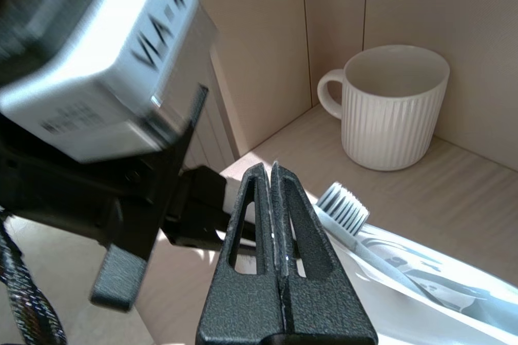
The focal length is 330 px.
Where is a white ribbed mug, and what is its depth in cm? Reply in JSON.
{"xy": [392, 77], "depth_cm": 33.2}
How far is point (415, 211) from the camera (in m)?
0.306
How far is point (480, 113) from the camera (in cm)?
30.4
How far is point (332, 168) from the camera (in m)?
0.362
